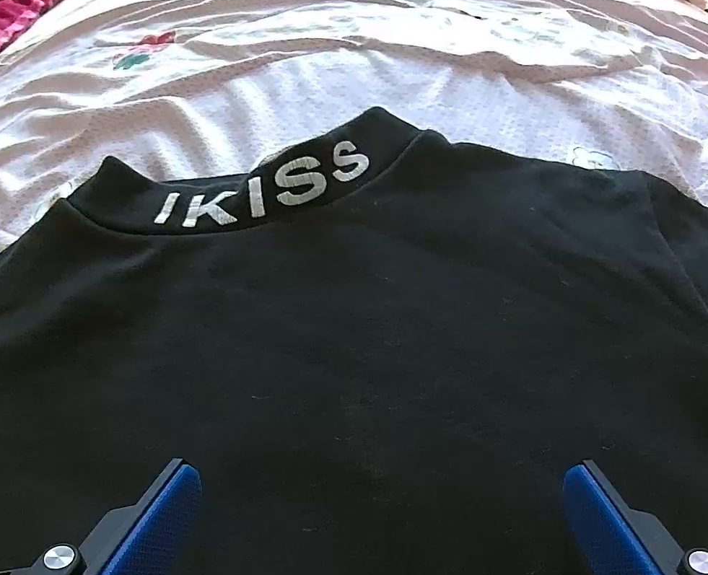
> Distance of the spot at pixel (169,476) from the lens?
About 97 mm.
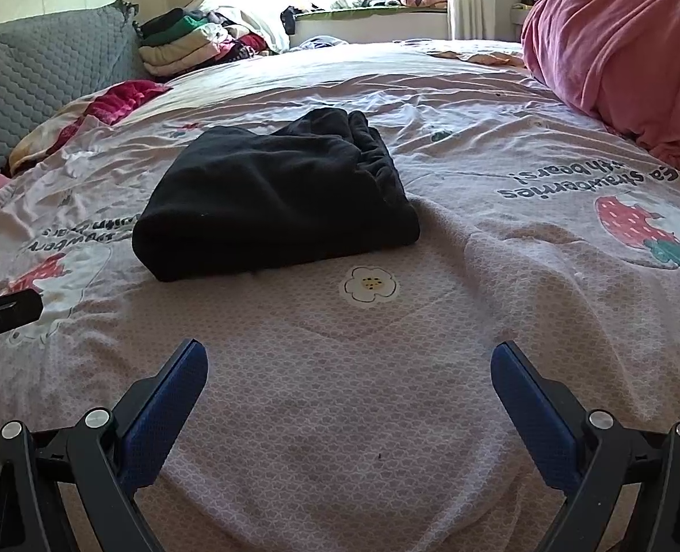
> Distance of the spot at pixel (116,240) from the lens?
About 315 mm.
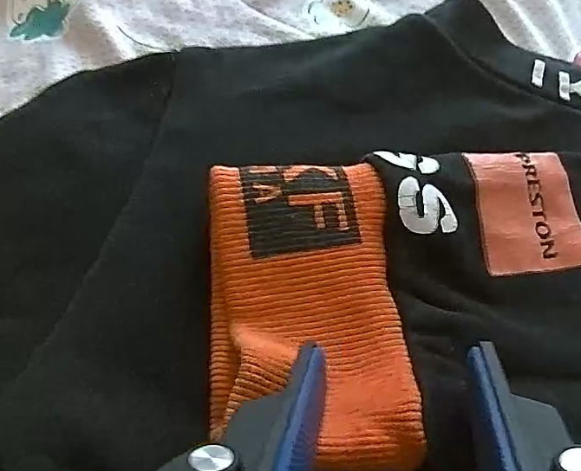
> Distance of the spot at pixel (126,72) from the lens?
About 189 mm.
